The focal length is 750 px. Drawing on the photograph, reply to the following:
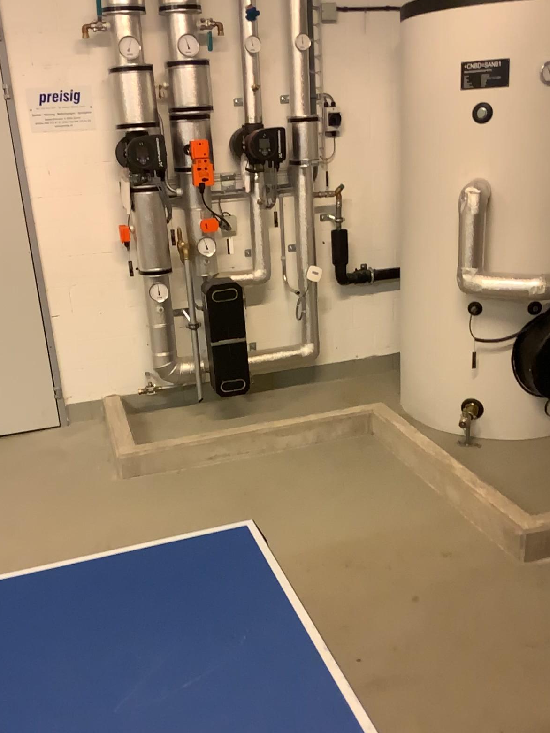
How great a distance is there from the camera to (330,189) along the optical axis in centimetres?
411

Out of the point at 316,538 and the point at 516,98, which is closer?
the point at 316,538

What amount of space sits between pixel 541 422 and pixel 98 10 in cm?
280

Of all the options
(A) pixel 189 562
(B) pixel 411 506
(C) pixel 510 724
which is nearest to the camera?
(A) pixel 189 562

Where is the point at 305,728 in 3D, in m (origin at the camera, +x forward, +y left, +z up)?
(1.00, -0.04, -0.48)

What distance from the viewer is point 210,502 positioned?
3.15 meters

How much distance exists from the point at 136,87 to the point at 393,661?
105 inches

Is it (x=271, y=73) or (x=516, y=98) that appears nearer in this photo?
(x=516, y=98)

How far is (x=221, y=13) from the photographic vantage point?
3.59 m

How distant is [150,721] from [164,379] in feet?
10.2

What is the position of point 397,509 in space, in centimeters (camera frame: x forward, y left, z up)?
(301, -49, -58)

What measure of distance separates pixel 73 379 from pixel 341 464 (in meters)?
1.57

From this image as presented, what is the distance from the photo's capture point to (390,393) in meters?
4.18

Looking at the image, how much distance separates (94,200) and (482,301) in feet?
6.46

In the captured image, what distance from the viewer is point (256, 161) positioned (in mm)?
3820

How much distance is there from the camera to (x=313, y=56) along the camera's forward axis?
12.5 feet

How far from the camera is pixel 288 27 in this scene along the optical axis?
3628 mm

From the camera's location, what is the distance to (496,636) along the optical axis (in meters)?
2.26

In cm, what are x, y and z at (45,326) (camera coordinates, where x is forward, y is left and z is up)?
(386, 118, 20)

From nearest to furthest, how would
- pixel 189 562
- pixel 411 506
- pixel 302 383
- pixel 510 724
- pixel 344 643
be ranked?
pixel 189 562
pixel 510 724
pixel 344 643
pixel 411 506
pixel 302 383

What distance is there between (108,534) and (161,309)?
1.37 m

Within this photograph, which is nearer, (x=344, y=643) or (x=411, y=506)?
(x=344, y=643)

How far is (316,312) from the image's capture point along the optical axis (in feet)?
14.3
